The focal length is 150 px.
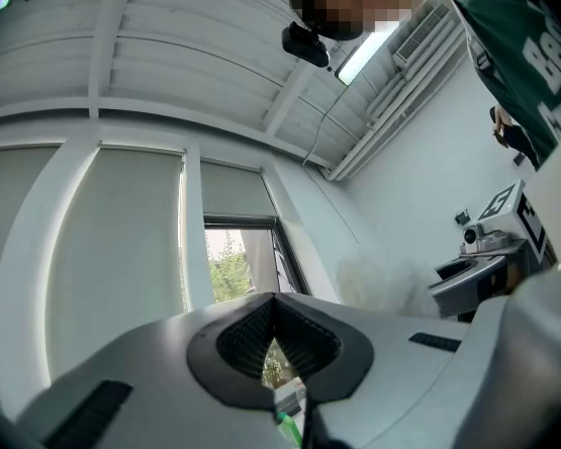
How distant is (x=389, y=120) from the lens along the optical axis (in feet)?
5.16

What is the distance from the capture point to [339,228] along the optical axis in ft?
4.73

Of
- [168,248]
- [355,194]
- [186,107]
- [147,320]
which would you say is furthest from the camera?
[355,194]

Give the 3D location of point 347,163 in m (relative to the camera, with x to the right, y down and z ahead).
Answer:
(0.962, -0.867, 2.007)

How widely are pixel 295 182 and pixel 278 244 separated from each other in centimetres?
65.6

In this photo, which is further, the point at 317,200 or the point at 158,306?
the point at 317,200

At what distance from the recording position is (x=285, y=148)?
1.62m

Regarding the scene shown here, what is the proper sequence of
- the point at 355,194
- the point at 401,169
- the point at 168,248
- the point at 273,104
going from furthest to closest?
the point at 355,194 → the point at 401,169 → the point at 273,104 → the point at 168,248

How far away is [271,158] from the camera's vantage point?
156.1cm

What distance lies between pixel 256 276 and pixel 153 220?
2.986 ft

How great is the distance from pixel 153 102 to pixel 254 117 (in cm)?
96.3

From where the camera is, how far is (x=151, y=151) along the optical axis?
93.1 cm

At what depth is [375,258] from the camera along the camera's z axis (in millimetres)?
1538

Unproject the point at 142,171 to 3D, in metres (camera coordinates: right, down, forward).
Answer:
(-1.001, -0.383, 0.821)

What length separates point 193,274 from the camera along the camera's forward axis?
0.55 meters

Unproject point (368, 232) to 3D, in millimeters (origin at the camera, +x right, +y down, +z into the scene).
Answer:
(1146, 103, 1855)

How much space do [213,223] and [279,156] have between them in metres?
1.15

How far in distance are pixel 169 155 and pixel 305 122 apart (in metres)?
1.51

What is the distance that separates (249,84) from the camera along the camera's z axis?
1.07 meters

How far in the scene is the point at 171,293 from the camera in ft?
1.94

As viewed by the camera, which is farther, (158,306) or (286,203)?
(286,203)

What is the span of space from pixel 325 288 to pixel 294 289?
260 millimetres

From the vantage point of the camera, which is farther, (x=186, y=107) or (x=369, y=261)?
(x=369, y=261)
